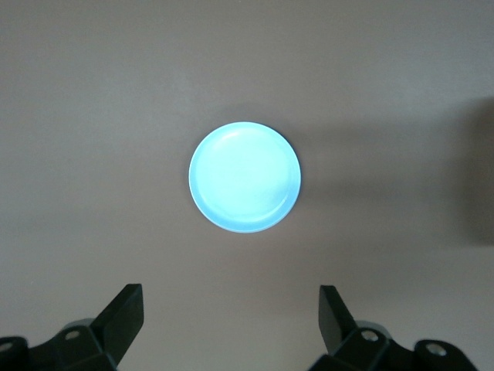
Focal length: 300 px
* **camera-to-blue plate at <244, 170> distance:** 20.1 inches
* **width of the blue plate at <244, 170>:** 7.3 inches
